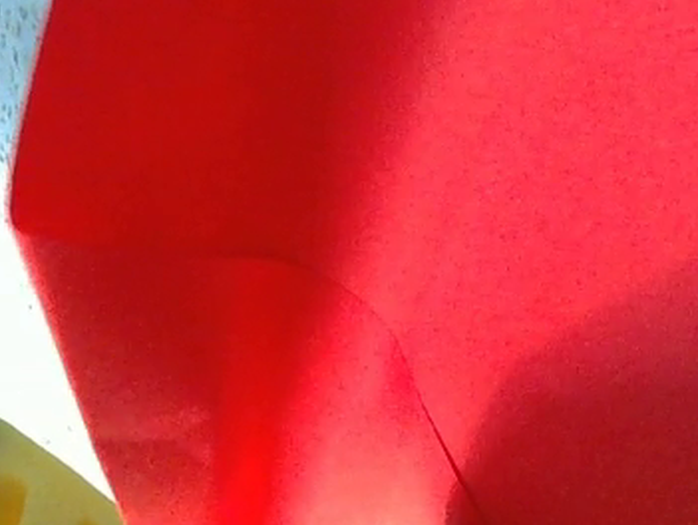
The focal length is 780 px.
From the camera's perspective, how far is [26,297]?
206 millimetres

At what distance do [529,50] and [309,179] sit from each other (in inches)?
1.32

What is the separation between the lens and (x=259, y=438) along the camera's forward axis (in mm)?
106

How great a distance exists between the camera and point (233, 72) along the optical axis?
0.098 meters

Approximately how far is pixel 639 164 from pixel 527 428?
0.093 ft

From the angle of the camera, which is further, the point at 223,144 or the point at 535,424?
the point at 223,144

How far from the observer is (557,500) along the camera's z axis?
0.241 ft

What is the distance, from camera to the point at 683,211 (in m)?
0.059

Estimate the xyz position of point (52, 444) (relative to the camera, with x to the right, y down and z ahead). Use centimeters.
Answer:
(-7.7, 4.8, 21.2)

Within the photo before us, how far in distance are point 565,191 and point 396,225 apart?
0.84 inches

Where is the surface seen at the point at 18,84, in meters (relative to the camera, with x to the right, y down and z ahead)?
(-0.073, -0.039, 0.184)

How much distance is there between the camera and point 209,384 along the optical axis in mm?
106

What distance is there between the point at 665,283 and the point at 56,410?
17.7 cm

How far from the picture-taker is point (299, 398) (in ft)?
0.329

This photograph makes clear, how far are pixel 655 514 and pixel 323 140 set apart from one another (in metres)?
0.052

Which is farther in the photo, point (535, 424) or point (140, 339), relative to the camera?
point (140, 339)

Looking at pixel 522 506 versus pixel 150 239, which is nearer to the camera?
pixel 522 506

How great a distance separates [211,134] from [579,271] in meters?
0.053

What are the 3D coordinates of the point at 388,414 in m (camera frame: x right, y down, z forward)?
(0.005, 0.018, 0.090)

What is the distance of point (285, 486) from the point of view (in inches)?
4.19

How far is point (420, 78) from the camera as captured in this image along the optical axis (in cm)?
7.6
